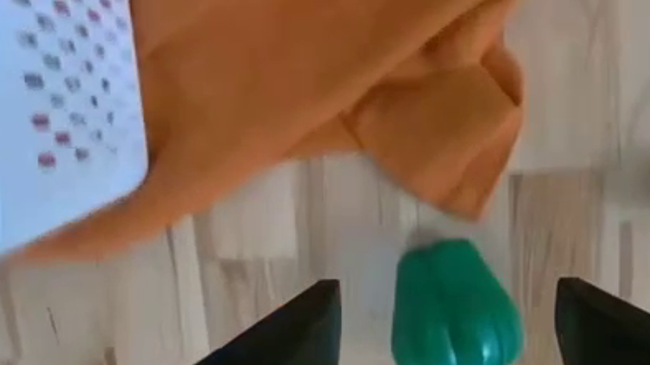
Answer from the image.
Operator: What's the straight distance from the small green toy pepper near (456, 316) over to the crumpled orange cloth near (312, 25), in cm? Tell me briefly.
Robot: Estimated: 11.7cm.
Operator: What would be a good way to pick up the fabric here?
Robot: Pinch a raised fold and lift.
Operator: Tell me the distance between the camera and pixel (543, 220). Answer in cm. Tell me briefly.
Robot: Close to 20.5cm.
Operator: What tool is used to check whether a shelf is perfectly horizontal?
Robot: A spirit level.
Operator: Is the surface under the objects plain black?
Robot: No, it is a light surface with a wood-plank pattern.
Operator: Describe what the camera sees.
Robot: A crumpled orange cloth lies across a pale wood-patterned surface, with a white object that has rows of holes or dots at the left. A shiny green toy that looks like a bell pepper sits near the bottom, between two dark gripper fingers.
Operator: Tell me if the crumpled orange cloth near (312, 25) is nearer to the camera than 9cm.
Robot: no
